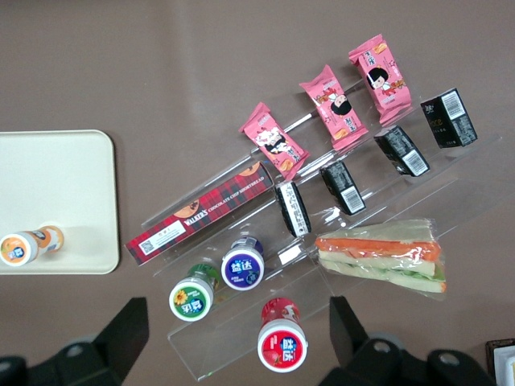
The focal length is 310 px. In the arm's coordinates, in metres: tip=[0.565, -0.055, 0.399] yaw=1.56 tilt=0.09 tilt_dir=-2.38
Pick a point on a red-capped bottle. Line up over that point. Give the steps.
Red-capped bottle: at (282, 342)
Where the gripper would land: (270, 208)
Error right in the picture ≈ 0.017 m
Error up in the picture ≈ -0.122 m
Picture right, in the arm's axes = (cos(yaw), sin(yaw)) = (cos(1.56), sin(1.56)) = (0.011, 1.000)
Picture up, in the arm's axes = (-sin(yaw), cos(yaw)) = (-1.000, 0.011)
Move = error right × picture right + error up × picture up = 0.017 × (0.011, 1.000) + (-0.122) × (-1.000, 0.011) = (0.122, 0.016) m
Goal = tip + move = (0.565, -0.055) + (0.122, 0.016) = (0.687, -0.039) m
Length of the move = √(0.122² + 0.016²) = 0.123 m
Lined up to begin with (within 0.02 m)? 0.123 ≥ 0.02, so no
